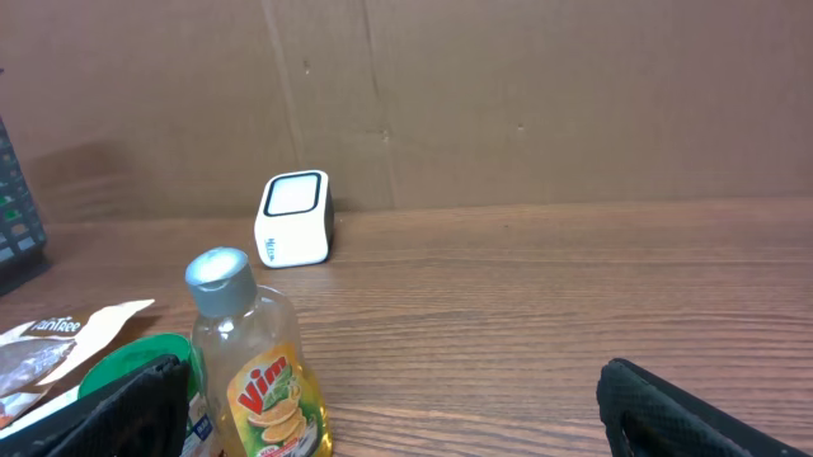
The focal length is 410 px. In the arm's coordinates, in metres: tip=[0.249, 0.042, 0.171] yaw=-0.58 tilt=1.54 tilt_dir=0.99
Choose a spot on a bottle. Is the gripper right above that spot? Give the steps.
Bottle: pixel (258, 380)
Spot straight below the gripper: below the picture
Error right in the picture ≈ -0.091 m
Error up in the picture ≈ 0.095 m
Picture right, in the arm's axes = (cos(yaw), sin(yaw)) = (cos(-0.58), sin(-0.58)) = (0.836, -0.548)
Picture up, in the arm's axes = (-sin(yaw), cos(yaw)) = (0.548, 0.836)
Move = error right × picture right + error up × picture up = -0.091 × (0.836, -0.548) + 0.095 × (0.548, 0.836) = (-0.024, 0.129) m
New position = tip + move = (0.249, 0.042) + (-0.024, 0.129) = (0.225, 0.171) m
Length of the move = √((-0.024)² + 0.129²) = 0.131 m
Lined up (within 0.02 m)? 0.131 ≥ 0.02, so no
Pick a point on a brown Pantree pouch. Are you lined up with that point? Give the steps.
Brown Pantree pouch: pixel (52, 343)
Spot straight below the gripper: below the picture
Error right in the picture ≈ -0.353 m
Error up in the picture ≈ 0.225 m
Picture right, in the arm's axes = (cos(yaw), sin(yaw)) = (cos(-0.58), sin(-0.58)) = (0.836, -0.548)
Picture up, in the arm's axes = (-sin(yaw), cos(yaw)) = (0.548, 0.836)
Move = error right × picture right + error up × picture up = -0.353 × (0.836, -0.548) + 0.225 × (0.548, 0.836) = (-0.172, 0.382) m
New position = tip + move = (0.249, 0.042) + (-0.172, 0.382) = (0.077, 0.424) m
Length of the move = √((-0.172)² + 0.382²) = 0.419 m
Lined up (within 0.02 m)? 0.419 ≥ 0.02, so no
